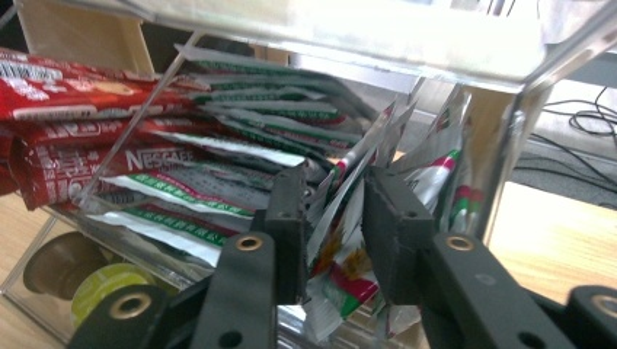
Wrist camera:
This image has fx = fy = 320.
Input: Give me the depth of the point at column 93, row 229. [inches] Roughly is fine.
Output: Approx. 4 in.
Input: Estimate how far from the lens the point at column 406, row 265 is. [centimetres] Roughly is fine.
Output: Approx. 7 cm.
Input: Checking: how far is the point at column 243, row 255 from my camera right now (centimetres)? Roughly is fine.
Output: Approx. 6 cm.
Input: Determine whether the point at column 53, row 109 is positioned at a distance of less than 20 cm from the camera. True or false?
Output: True.
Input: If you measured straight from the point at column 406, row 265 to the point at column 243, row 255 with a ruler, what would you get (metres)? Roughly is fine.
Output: Approx. 0.04 m.
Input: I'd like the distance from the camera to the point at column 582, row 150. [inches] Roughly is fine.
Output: Approx. 60 in.
